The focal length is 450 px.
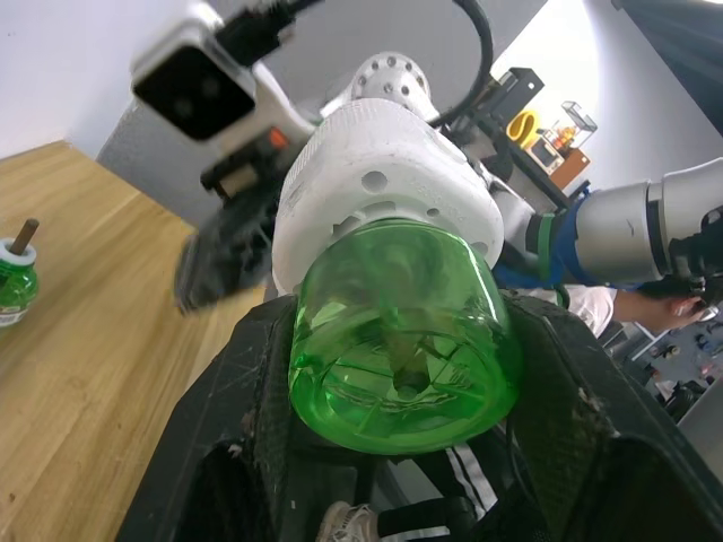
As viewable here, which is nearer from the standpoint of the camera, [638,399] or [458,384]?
[638,399]

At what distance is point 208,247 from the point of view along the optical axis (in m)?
0.155

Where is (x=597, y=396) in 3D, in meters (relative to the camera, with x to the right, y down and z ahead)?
(0.033, 0.018, 0.060)

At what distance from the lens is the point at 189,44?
0.169 m

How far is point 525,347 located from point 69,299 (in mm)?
369

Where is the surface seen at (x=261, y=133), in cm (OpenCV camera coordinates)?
(-4.4, -6.1, 20.2)

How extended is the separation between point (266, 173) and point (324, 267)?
0.373 feet

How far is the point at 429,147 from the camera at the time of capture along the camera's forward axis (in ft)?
0.344

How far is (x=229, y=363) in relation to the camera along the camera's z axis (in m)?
0.070

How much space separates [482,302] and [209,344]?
38.5 centimetres

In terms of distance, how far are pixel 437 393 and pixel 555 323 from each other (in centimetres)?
2.6

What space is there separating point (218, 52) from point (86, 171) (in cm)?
42.9

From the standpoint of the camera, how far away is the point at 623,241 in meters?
0.260

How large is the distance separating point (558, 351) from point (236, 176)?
0.162 meters

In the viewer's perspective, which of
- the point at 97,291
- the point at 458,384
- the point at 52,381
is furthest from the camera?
the point at 97,291

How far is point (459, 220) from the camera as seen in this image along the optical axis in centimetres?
10.8

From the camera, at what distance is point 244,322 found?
0.276 feet

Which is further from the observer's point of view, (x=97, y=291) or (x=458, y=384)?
(x=97, y=291)

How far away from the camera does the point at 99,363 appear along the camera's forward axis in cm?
32.0

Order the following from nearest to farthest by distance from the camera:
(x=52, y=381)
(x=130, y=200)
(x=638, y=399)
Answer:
1. (x=638, y=399)
2. (x=52, y=381)
3. (x=130, y=200)

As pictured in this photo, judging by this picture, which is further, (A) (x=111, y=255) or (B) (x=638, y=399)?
(A) (x=111, y=255)

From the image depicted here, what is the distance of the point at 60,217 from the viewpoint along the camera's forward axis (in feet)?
1.370

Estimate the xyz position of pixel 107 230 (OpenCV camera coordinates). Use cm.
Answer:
(-25.7, -3.9, 45.3)
